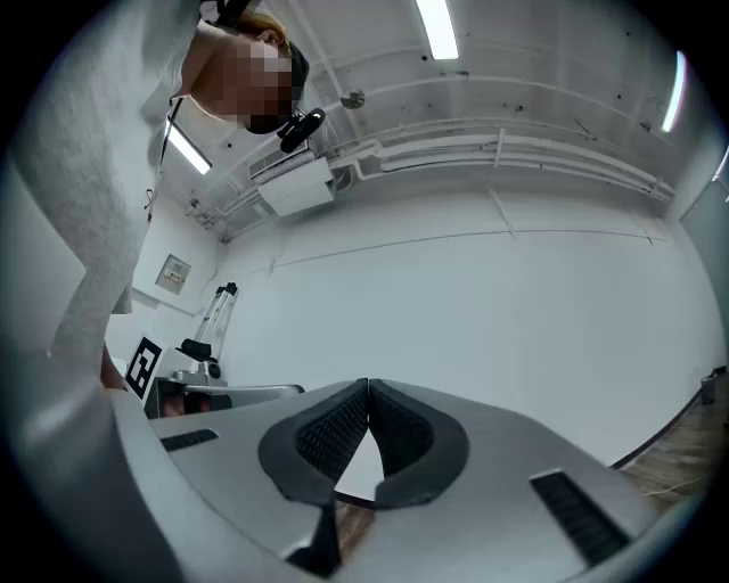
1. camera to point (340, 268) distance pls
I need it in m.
Somewhere near 1.57 metres.
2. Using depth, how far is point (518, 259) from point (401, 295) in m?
I get 0.98 metres.
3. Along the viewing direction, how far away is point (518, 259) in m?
Maybe 1.06 metres.
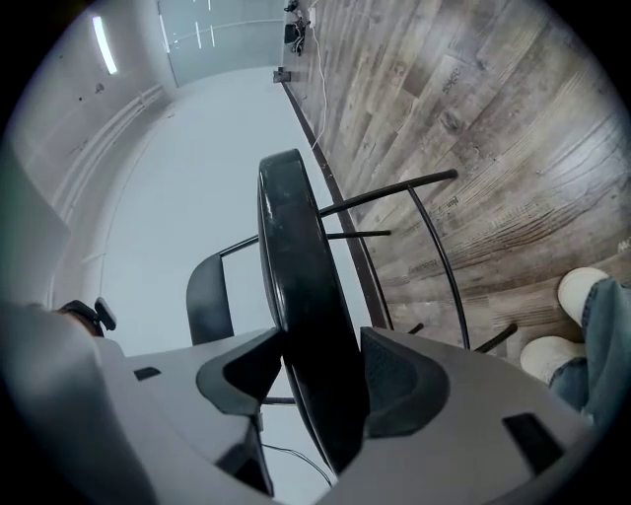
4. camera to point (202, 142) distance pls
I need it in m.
Somewhere near 1.07 metres.
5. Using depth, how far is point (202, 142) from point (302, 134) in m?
I get 1.03 metres.
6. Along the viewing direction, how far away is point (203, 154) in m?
Maybe 1.02 metres.
